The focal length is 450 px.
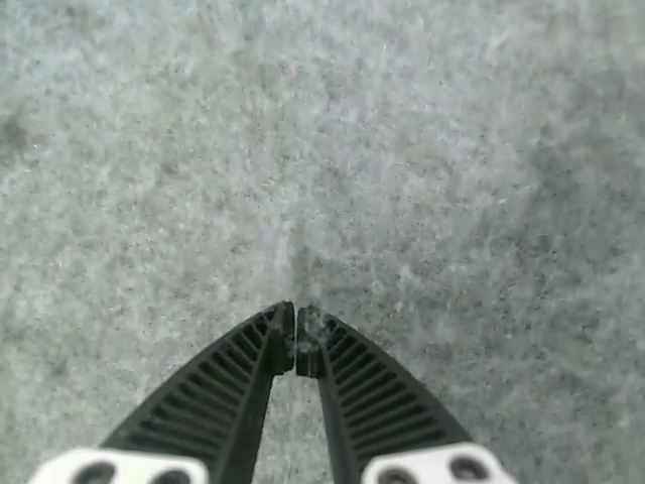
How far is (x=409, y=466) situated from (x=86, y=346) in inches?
4.43

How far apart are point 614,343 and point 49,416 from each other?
0.563ft

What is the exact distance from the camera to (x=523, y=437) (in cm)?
13.2

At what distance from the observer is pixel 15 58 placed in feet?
0.509

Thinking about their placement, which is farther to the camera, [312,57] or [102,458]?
[312,57]

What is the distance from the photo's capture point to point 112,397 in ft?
0.456

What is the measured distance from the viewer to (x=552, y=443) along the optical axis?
132 mm

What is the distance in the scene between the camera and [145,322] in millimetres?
142

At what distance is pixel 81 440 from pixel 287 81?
0.129m

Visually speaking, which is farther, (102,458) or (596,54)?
(596,54)

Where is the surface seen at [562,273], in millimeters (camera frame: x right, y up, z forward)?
(70, -9, 139)

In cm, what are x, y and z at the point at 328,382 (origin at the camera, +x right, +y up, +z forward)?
(-0.1, -3.2, 10.4)

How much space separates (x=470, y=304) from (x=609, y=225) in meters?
0.049

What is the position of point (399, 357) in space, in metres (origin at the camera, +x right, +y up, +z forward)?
(0.020, -0.035, 0.137)

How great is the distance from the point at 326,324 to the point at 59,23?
0.138m

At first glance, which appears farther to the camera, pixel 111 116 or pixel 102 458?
pixel 111 116

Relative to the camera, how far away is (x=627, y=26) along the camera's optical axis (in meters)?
0.149

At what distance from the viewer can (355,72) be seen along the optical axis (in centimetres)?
15.0

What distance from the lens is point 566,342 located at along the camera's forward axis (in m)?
0.135

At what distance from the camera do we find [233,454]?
0.080 m

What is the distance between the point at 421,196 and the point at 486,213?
0.021 m
